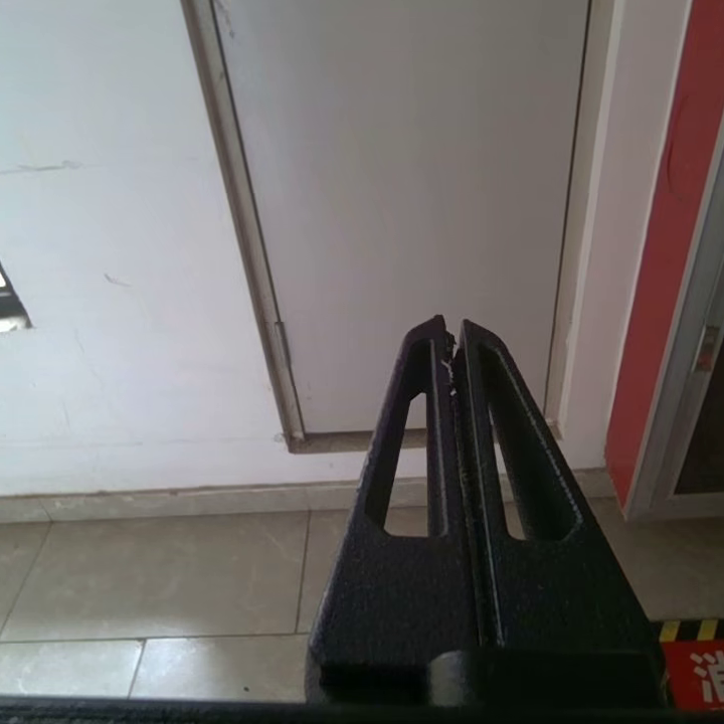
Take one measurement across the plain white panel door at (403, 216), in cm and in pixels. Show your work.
True size ≈ 49.2 cm
Endpoints: (257, 216), (563, 216)
Size in pixels = 563 - 257 = 306 px
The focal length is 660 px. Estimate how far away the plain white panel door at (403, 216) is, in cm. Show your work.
Depth = focal length × true size / size in pixels = 660 × 49.2 / 306 = 106.1 cm
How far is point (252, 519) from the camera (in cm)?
147.1
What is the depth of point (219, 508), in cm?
147.7
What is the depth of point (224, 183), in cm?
99.5
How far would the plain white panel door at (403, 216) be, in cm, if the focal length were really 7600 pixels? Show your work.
Depth = focal length × true size / size in pixels = 7600 × 49.2 / 306 = 1222.0 cm
